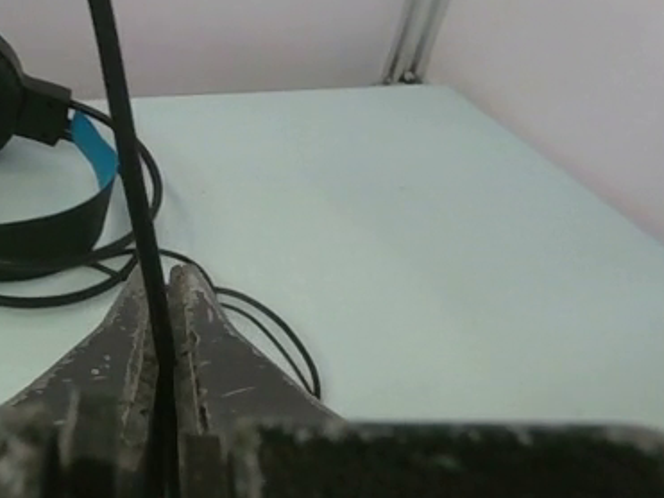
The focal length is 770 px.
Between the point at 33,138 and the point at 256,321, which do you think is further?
the point at 33,138

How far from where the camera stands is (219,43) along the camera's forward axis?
29.02 inches

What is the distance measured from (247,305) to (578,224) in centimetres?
30.8

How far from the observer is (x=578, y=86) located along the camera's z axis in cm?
71.0

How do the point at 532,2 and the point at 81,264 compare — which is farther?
the point at 532,2

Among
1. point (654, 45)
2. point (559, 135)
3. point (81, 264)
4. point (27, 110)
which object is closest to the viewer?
point (81, 264)

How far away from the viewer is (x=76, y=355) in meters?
0.096

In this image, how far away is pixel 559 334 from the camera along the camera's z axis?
1.737 feet

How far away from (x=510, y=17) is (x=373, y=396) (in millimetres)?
457

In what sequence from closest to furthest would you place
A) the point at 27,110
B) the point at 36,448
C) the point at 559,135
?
the point at 36,448, the point at 27,110, the point at 559,135

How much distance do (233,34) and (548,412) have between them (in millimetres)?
455

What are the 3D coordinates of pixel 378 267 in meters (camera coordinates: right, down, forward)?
(0.027, 0.012, 0.532)

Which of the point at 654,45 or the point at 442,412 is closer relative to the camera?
the point at 442,412

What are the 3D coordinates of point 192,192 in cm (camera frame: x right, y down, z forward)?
(-10.1, -4.0, 54.6)

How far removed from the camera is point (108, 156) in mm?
468

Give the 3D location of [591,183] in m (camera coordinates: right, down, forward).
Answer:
(0.214, -0.058, 0.713)

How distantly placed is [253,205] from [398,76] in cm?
37.6

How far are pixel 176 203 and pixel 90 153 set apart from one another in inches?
2.82

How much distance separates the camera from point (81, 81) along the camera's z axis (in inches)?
26.76

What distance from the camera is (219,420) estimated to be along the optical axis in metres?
0.076

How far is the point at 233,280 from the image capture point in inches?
18.87

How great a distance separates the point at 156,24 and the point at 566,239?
39.1 centimetres

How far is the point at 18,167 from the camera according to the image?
0.510 meters
